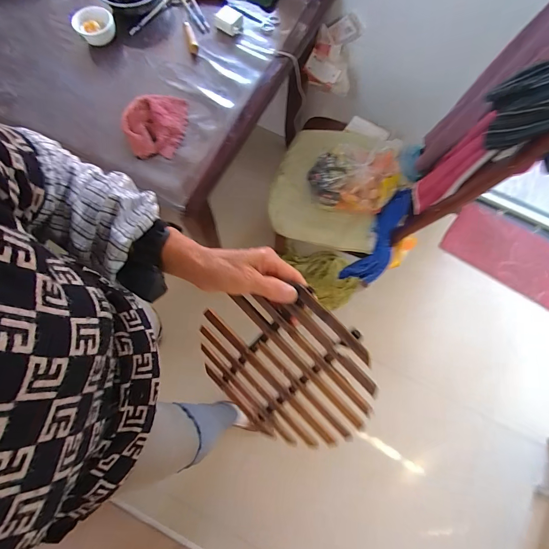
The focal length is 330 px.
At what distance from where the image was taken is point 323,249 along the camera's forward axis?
5.099ft

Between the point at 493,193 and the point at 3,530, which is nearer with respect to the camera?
the point at 3,530

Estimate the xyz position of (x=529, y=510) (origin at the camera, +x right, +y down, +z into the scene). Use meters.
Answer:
(1.052, 0.976, 1.353)

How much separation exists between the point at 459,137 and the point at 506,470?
4.640 feet

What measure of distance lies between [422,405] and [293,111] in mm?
1255

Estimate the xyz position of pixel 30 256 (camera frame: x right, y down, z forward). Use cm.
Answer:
(-17.9, -1.3, 24.0)

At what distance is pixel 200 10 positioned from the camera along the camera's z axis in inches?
35.69

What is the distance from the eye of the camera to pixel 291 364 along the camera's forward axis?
43.3cm

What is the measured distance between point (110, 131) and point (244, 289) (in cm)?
65.1

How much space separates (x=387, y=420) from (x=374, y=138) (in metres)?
1.124

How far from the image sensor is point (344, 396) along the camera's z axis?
0.409 m

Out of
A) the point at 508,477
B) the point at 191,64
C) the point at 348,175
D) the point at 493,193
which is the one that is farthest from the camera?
the point at 493,193

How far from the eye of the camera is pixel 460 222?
1.599 m

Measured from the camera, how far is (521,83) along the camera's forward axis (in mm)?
556

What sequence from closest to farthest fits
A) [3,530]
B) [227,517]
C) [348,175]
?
1. [3,530]
2. [348,175]
3. [227,517]

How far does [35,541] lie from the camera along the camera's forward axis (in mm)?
261

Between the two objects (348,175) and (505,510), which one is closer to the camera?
(348,175)

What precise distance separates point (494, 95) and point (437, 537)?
72.15 inches

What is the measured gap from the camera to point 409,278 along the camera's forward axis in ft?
5.258

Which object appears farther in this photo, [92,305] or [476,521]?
[476,521]

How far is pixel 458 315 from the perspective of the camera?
4.956ft

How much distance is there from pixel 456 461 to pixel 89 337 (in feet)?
5.017

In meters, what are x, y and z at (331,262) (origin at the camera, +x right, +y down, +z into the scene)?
(0.260, -0.057, 1.490)
